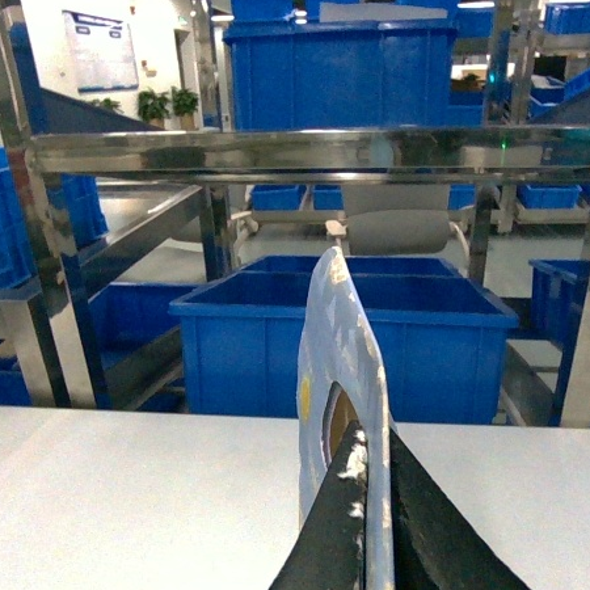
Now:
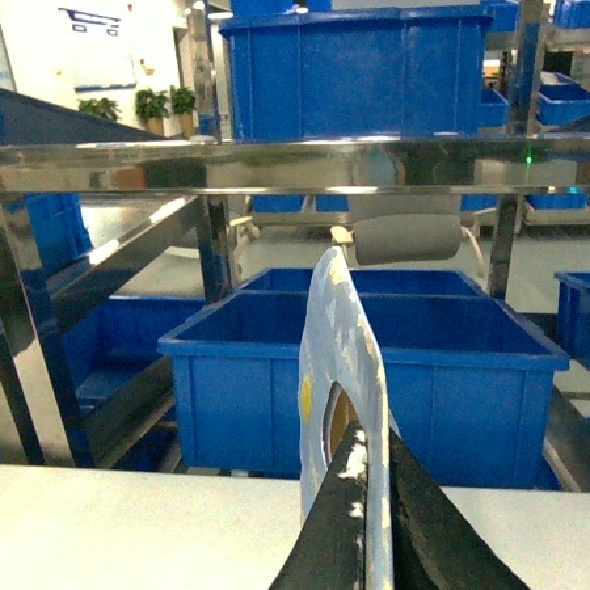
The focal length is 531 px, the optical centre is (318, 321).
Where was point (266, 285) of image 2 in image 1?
[264, 267]
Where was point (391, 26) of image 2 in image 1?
[370, 36]
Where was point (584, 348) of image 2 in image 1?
[552, 326]
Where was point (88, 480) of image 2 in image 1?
[107, 420]
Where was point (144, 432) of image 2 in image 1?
[155, 391]
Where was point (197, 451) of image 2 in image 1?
[202, 401]
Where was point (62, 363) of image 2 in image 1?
[88, 321]
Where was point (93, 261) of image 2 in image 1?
[109, 241]
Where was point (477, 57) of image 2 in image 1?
[444, 64]
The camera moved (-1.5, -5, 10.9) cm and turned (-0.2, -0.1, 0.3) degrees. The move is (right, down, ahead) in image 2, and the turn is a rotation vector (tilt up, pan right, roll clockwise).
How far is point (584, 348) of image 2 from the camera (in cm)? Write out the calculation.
Match in image 1: (552, 326)
Lens distortion: small
With the camera's turn undone = (552, 326) rotated by (0.2, 0.1, -0.3) degrees = (553, 323)
Disparity in x = 553 - 584 = -31 px
Pixels from centre = 553 - 318 = 235 px
Depth = (focal length * move right - pixels from centre * move ahead) / disparity = (531 * (-1.5) - 235 * 10.9) / (-31) = (-796.5 - 2561.5) / (-31) = -3358 / (-31) = 108.3 cm
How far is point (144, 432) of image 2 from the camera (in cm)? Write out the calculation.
Match in image 1: (155, 391)
Lens distortion: small
With the camera's turn undone = (155, 391) rotated by (0.2, 0.1, -0.3) degrees = (156, 390)
Disparity in y = 390 - 432 = -42 px
Pixels from centre = 390 - 321 = 69 px
Depth = (focal length * move down - pixels from centre * move ahead) / disparity = (531 * (-5) - 69 * 10.9) / (-42) = (-2655 - 752.1) / (-42) = -3407.1 / (-42) = 81.1 cm
